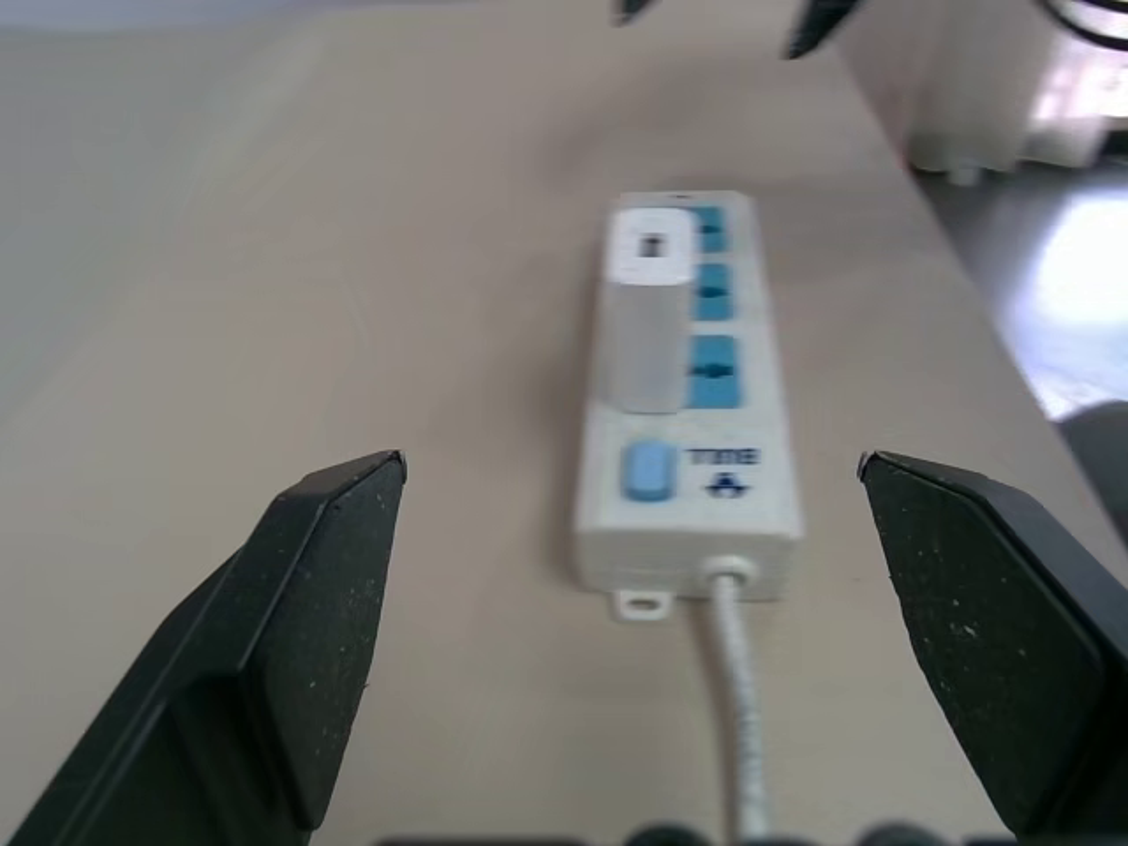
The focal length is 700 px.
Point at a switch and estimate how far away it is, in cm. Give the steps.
Location: (647, 459)
Edge pixels: (623, 470), (674, 470)
Span in the image = 674 - 623 = 51 px
Physical span ≈ 1.3 cm
Distance from the camera = focal length · physical span / span in the image = 700 · 1.3 / 51 = 17.8 cm
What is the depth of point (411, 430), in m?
0.244
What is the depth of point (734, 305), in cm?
23.1
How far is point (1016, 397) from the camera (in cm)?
24.1
